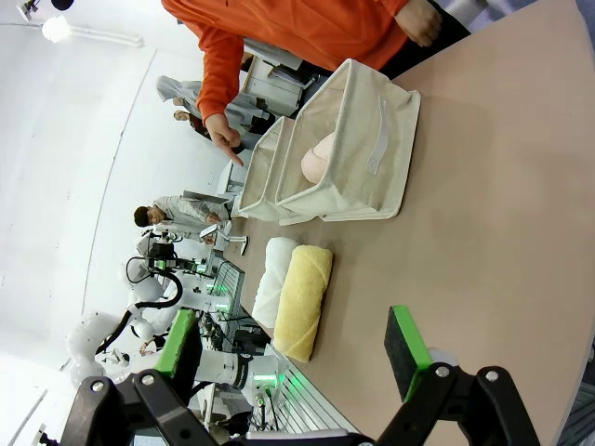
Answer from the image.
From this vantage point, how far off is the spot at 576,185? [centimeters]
23.0 centimeters
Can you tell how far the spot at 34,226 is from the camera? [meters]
3.774 meters
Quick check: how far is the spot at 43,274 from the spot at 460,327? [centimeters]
515.6 centimeters
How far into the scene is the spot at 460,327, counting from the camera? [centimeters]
32.6 centimeters
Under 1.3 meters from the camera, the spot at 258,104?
no
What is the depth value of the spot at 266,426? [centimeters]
100.1 centimeters
